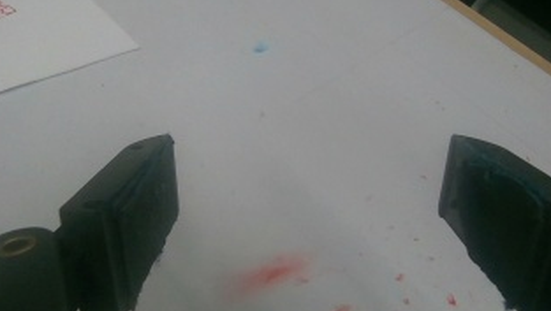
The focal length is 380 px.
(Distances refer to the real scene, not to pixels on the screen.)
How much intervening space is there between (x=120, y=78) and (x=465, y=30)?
1.112 ft

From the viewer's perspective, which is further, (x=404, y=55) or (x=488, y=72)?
(x=488, y=72)

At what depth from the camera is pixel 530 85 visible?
1.159 feet

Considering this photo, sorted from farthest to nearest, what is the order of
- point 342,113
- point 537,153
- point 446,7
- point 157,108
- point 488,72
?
point 446,7, point 488,72, point 537,153, point 342,113, point 157,108

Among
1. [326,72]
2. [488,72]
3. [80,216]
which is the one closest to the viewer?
[80,216]

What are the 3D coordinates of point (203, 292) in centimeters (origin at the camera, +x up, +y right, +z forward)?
(-5.1, -2.7, 14.4)

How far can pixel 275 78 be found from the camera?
235mm

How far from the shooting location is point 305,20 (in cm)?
28.9

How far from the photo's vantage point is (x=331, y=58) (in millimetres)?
268

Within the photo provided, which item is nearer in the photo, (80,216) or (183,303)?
(80,216)

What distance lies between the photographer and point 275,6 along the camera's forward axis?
0.287 meters

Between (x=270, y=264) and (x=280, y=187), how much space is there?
4.0cm

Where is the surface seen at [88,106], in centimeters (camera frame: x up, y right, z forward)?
(2.3, -8.7, 17.8)

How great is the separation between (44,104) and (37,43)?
43 mm

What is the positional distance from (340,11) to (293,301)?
246 millimetres

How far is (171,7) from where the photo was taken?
0.245 m

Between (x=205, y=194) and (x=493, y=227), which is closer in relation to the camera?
(x=493, y=227)

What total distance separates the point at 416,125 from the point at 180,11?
172mm

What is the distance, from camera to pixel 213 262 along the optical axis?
152 mm

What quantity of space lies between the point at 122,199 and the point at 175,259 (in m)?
0.084

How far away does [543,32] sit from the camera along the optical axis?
149.0 cm

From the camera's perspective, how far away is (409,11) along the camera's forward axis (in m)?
0.362

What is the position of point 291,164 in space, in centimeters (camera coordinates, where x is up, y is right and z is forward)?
(-0.4, 0.8, 19.6)
